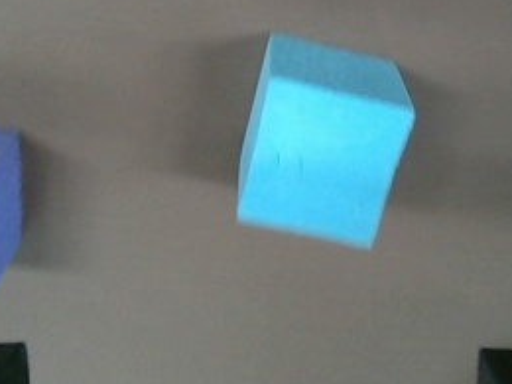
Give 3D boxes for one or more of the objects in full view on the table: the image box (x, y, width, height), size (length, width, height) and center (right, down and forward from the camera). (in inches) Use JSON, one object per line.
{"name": "light blue cube", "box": [238, 33, 178, 215], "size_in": [2.6, 2.4, 2.3], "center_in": [1.0, -1.0, 12.9]}

